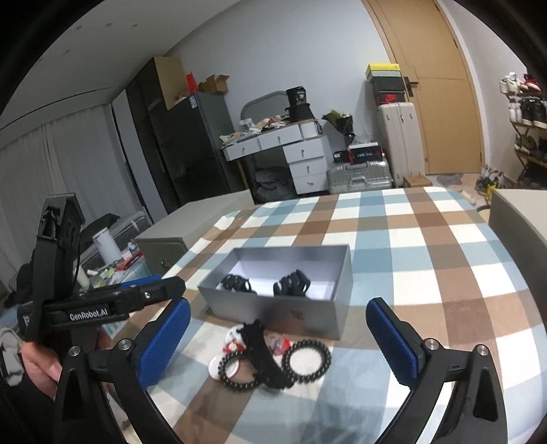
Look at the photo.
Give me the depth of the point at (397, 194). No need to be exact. 0.49 m.
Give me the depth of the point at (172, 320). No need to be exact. 0.08 m.
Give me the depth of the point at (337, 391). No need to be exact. 0.15 m.
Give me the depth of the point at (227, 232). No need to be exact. 0.59 m.
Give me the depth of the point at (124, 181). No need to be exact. 2.63 m.
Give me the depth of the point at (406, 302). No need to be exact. 0.21 m.
